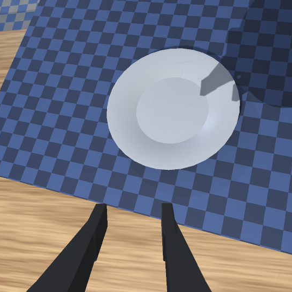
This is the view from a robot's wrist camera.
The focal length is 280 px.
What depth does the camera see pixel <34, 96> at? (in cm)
42.0 cm.
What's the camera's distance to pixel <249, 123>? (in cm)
33.8 cm.
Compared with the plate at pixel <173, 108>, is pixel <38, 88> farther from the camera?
Yes.
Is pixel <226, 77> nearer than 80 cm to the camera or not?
Yes.
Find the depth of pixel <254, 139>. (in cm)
33.1 cm.
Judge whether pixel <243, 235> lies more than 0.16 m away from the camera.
Yes.
